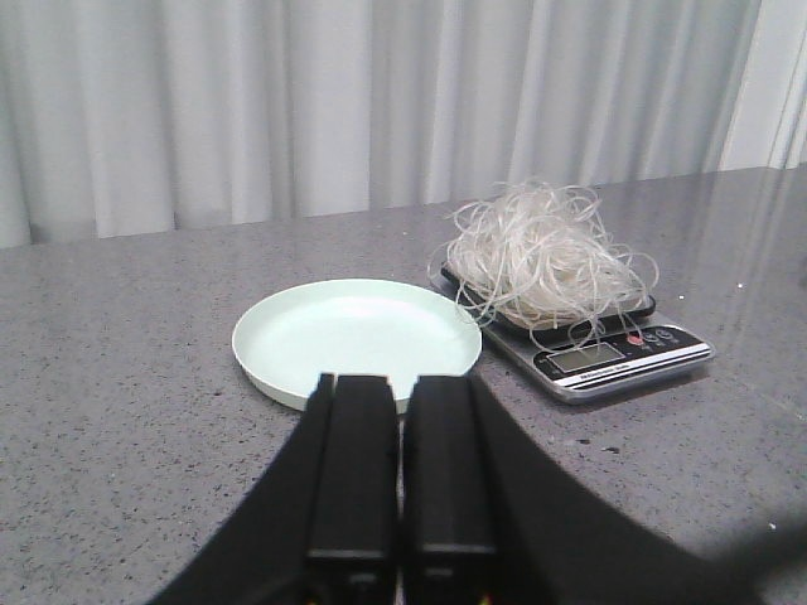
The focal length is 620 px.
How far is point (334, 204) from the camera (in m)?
0.798
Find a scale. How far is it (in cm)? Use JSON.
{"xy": [651, 349], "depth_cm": 45.5}
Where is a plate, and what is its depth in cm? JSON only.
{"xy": [396, 330], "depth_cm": 50.1}
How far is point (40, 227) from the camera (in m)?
0.685
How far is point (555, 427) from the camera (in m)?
0.400
